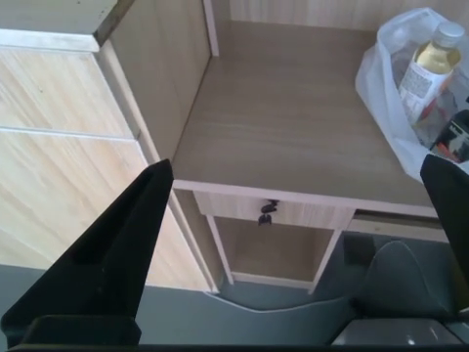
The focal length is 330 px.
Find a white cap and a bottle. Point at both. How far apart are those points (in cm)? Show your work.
White cap: pixel (448, 33), depth ≈ 43.9 cm
Bottle: pixel (436, 59), depth ≈ 46.4 cm
Gap across the image ≈ 2.6 cm
Depth gap = 46.4 - 43.9 = 2.5 cm
Straight-line distance = √(gap across the image² + depth gap²) = √(2.6² + 2.5²) = 3.6 cm
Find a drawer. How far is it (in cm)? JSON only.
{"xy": [225, 205], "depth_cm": 57.6}
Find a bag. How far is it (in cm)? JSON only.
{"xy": [405, 32], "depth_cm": 55.5}
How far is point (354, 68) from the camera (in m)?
0.657
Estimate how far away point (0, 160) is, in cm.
48.6
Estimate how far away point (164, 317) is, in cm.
104.1
